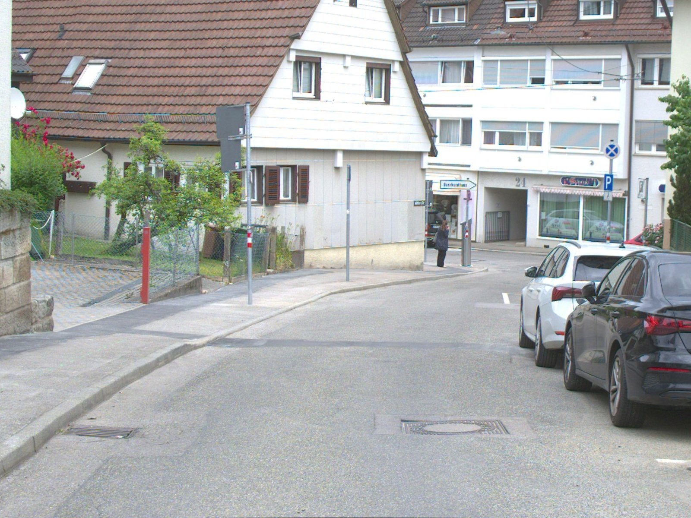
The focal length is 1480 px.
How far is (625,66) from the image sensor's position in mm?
63082

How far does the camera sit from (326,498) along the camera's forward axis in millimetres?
8564

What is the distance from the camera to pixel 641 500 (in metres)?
8.77

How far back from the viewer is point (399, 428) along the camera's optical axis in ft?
37.6

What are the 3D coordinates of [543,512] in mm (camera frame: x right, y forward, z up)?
(1092, 8171, -1387)

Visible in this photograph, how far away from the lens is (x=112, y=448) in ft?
34.3

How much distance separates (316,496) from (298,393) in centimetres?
521

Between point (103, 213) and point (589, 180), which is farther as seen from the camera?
point (589, 180)

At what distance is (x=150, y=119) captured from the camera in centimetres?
4158

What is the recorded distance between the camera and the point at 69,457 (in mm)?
9976

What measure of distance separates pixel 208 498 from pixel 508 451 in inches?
103

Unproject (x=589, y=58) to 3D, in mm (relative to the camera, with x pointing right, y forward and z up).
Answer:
(10580, 64235, 8659)

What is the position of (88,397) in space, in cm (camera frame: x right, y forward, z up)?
(-216, 1247, -116)

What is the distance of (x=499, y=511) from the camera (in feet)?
27.2

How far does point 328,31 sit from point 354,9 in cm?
131

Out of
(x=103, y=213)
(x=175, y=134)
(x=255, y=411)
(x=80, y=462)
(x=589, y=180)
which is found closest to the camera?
(x=80, y=462)

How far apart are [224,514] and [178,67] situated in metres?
35.4

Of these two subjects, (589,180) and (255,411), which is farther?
(589,180)

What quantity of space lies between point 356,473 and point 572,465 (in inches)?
61.5

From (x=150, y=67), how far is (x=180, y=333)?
24.4 meters

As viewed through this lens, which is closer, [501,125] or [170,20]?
[170,20]

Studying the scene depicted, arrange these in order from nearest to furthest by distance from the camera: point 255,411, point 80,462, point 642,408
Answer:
point 80,462 < point 642,408 < point 255,411

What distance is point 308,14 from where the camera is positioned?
1615 inches
